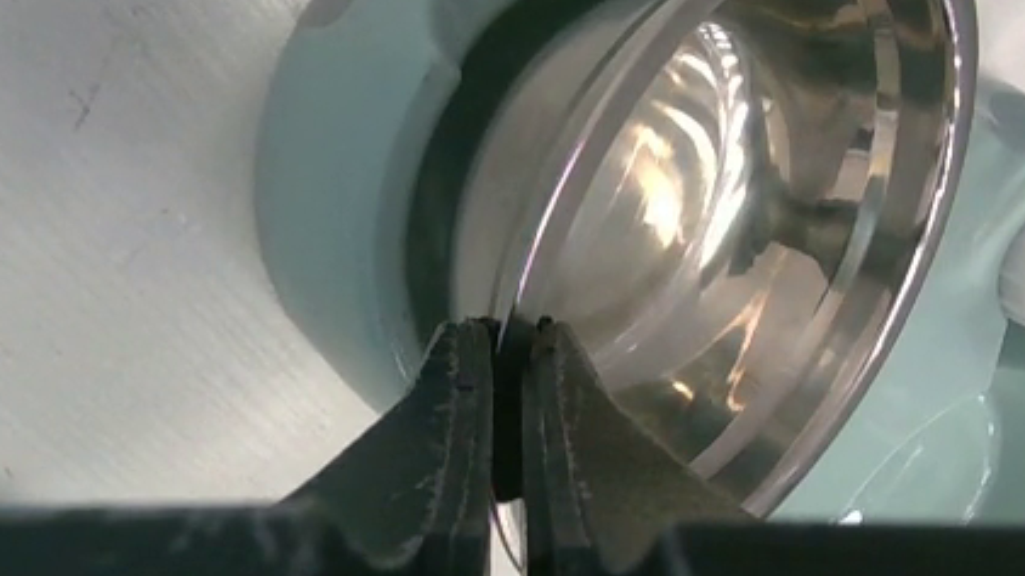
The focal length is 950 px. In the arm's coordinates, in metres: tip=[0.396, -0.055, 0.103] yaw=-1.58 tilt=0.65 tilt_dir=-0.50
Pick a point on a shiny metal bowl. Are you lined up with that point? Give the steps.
Shiny metal bowl: at (715, 173)
Spot straight below the gripper: (457, 274)
Offset right in the image: about 0.063 m
Offset up in the image: about 0.010 m
Image right, in the arm's axes = (cos(yaw), sin(yaw)) = (cos(-1.58), sin(-1.58)) = (-0.009, -1.000)
Image up, in the arm's axes = (-sin(yaw), cos(yaw)) = (1.000, -0.009)
Move = offset right * image right + offset up * image up = 0.063 * (-0.009, -1.000) + 0.010 * (1.000, -0.009) = (0.009, -0.063) m
Target = tip + move = (0.396, -0.055) + (0.009, -0.063) = (0.405, -0.118) m
Distance to move = sqrt(0.009^2 + (-0.063)^2) = 0.064 m
Lined up (within 0.02 m)? 0.064 >= 0.02, so no
